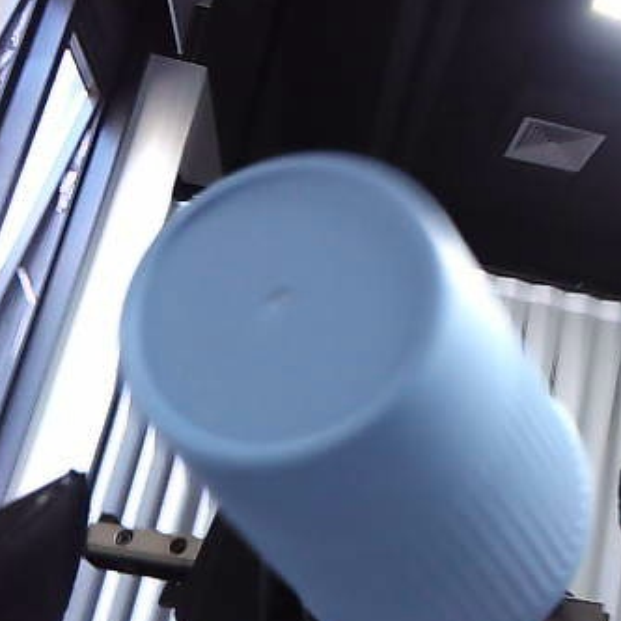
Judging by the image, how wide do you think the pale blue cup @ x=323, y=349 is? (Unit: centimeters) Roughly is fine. 5 centimeters
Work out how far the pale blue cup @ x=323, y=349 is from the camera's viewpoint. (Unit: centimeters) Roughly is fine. 12 centimeters
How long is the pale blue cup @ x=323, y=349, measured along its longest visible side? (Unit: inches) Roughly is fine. 4 inches
